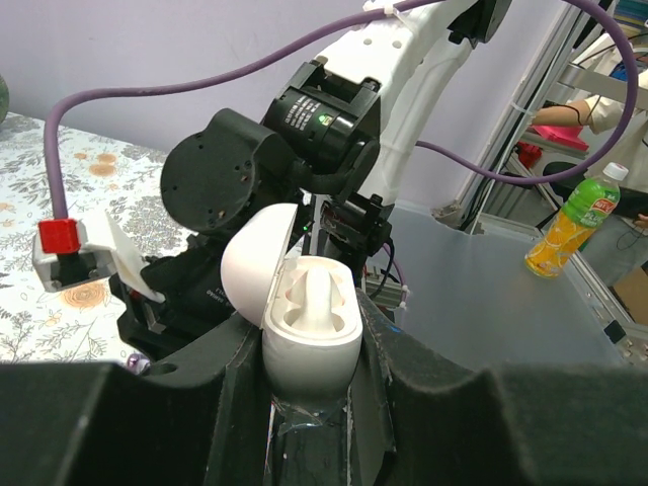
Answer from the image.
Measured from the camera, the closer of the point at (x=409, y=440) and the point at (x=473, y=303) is the point at (x=409, y=440).
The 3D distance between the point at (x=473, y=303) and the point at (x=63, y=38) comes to 81.4 centimetres.
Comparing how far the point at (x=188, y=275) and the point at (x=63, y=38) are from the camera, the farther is the point at (x=63, y=38).
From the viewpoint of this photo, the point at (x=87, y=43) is 67.6 centimetres away.
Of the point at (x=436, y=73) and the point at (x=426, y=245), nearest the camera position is the point at (x=436, y=73).
